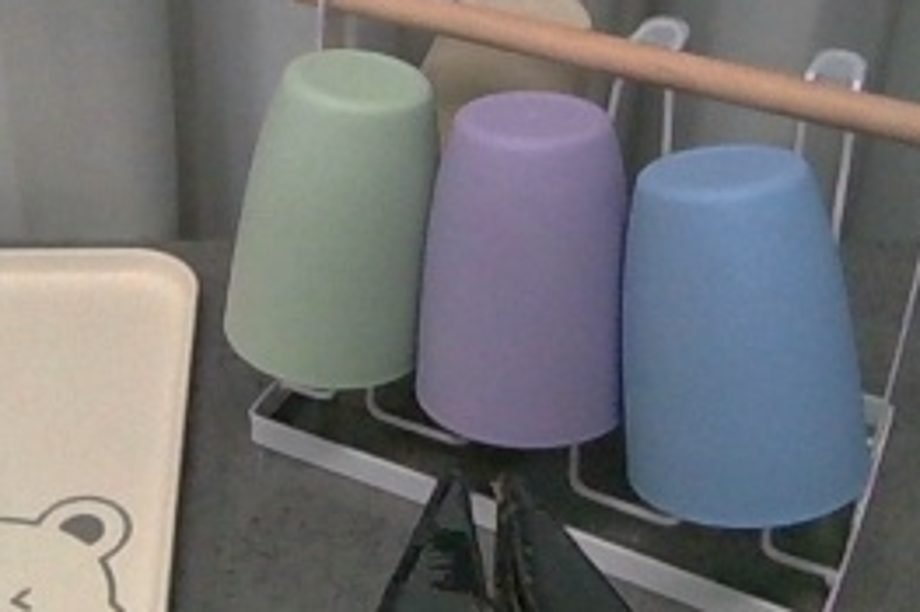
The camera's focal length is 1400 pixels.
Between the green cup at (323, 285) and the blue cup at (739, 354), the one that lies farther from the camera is the green cup.
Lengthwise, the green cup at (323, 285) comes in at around 12.2 cm.
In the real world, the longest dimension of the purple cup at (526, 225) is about 11.8 cm.
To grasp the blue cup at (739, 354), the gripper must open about 6.9 cm.
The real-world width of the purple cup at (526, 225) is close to 6.5 cm.
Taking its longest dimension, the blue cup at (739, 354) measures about 11.8 cm.
